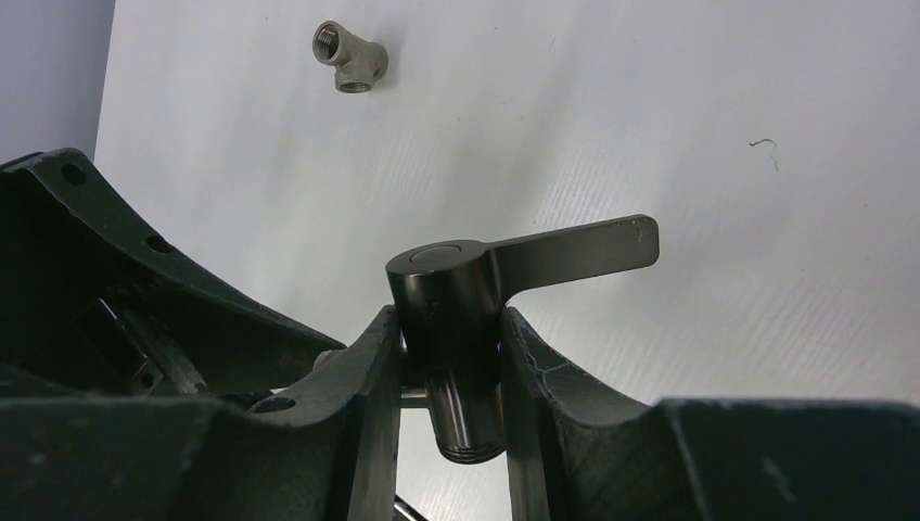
Not the length, the width: how wide is the fitting near (343, 51)? Measure in cm. Tell me briefly. The width across the fitting near (343, 51) works out to 3.1 cm.
Can u tell how long the fitting near (343, 51) is
Measure in cm. Tell me briefly. Measured along its longest side, the fitting near (343, 51) is about 4.9 cm.
What's the camera's distance to the fitting near (343, 51)? Measure in cm. Tell me briefly. Measured from the camera, the fitting near (343, 51) is 28.8 cm away.
